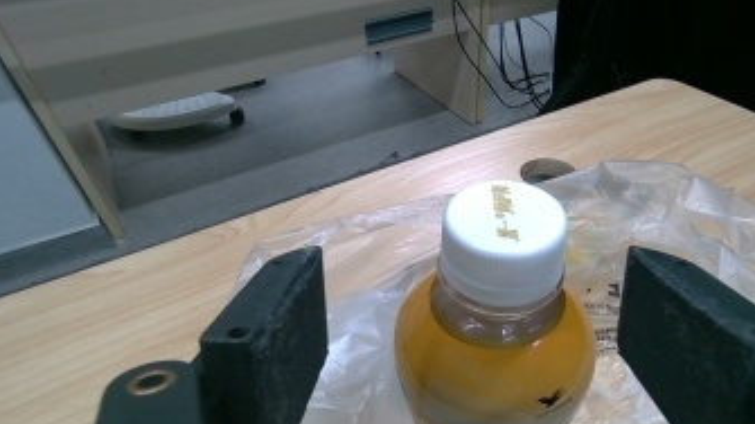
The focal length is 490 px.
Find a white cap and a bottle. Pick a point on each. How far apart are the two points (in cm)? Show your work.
White cap: at (505, 219), depth ≈ 11.4 cm
Bottle: at (496, 352), depth ≈ 12.2 cm
Offset in the image plane ≈ 3.3 cm
Depth offset = 12.2 − 11.4 = 0.8 cm
Straight-line distance = √(offset in the image plane² + depth offset²) = √(3.3² + 0.8²) = 3.4 cm
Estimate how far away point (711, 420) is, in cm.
7.6
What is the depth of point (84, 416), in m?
0.26
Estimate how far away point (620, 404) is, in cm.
24.5
